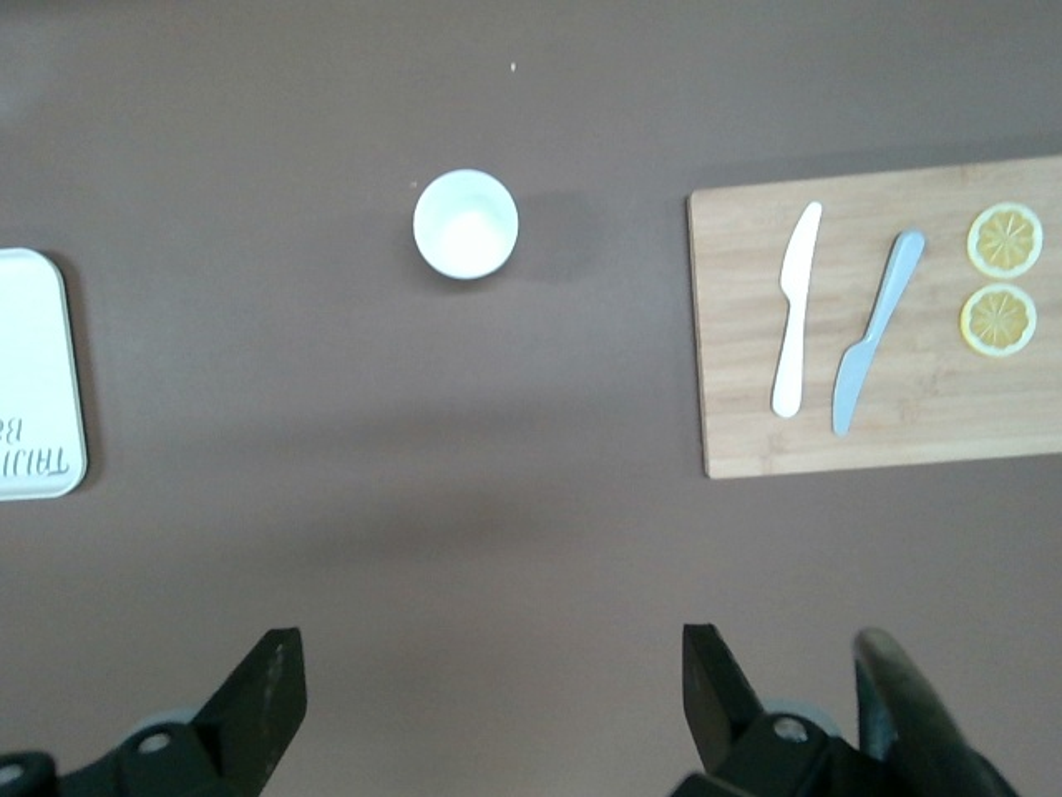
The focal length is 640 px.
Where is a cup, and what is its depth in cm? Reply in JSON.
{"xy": [467, 223], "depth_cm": 49.0}
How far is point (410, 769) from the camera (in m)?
0.590
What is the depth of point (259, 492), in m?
0.574
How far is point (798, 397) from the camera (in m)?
0.531
